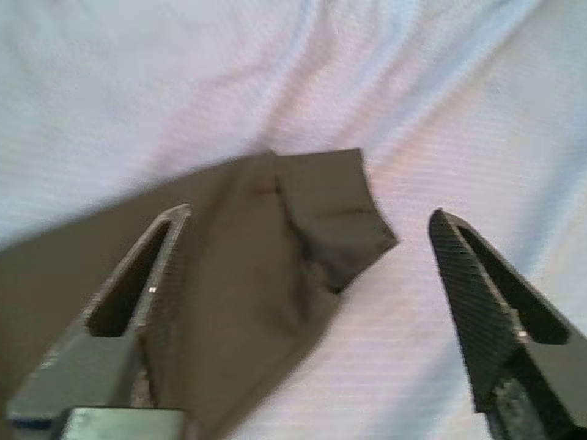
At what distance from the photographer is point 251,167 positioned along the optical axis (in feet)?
0.90

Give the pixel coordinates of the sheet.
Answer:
(67, 91)

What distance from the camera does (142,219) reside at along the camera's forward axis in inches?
9.75

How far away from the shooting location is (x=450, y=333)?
0.942 ft

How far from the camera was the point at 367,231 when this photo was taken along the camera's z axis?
260 millimetres

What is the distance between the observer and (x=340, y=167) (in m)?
0.28

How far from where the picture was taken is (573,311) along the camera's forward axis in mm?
315

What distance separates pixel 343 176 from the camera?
27.7 centimetres
